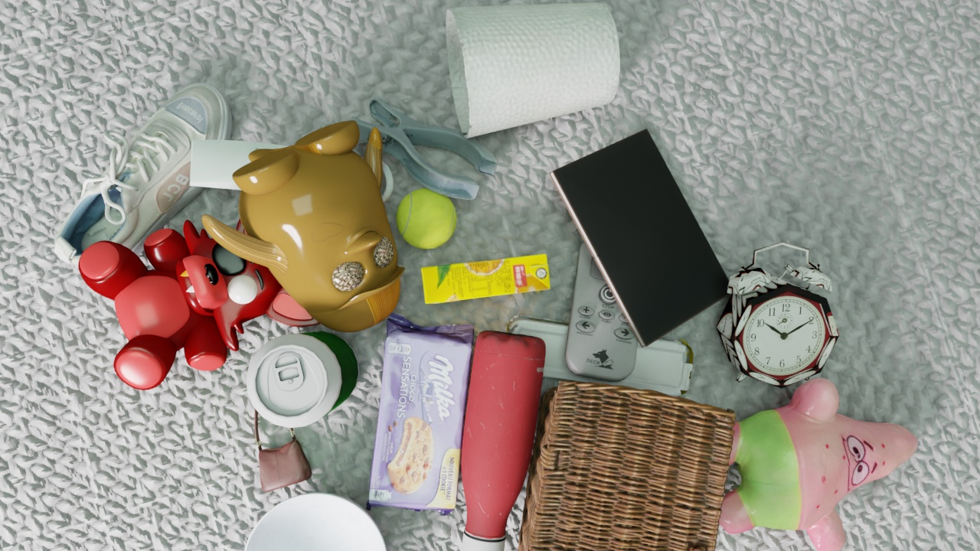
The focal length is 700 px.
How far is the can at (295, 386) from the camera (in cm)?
71.0
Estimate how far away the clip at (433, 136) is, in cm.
74.7
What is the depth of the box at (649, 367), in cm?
77.4
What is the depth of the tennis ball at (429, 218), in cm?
75.9
